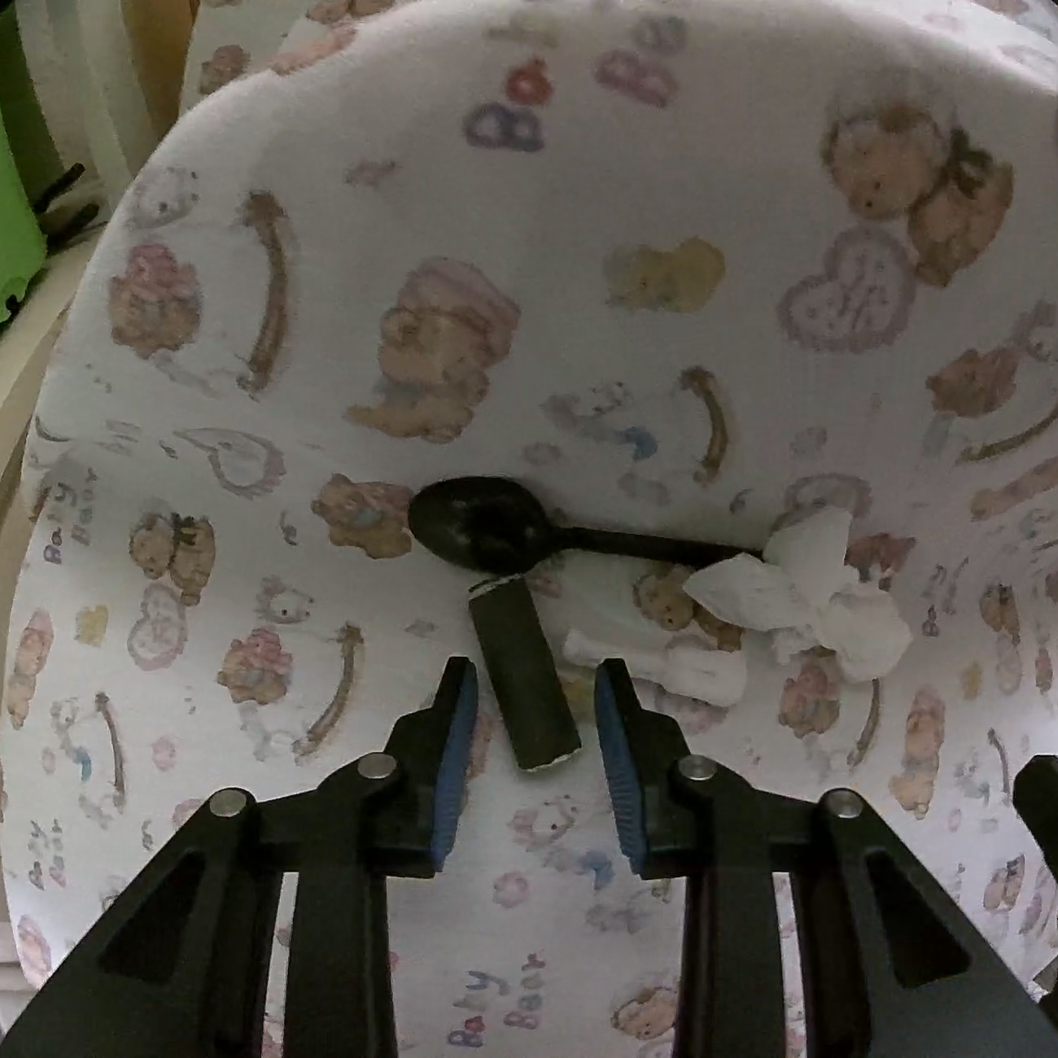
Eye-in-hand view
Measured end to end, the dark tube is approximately 0.05 meters.
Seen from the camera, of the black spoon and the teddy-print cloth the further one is the black spoon.
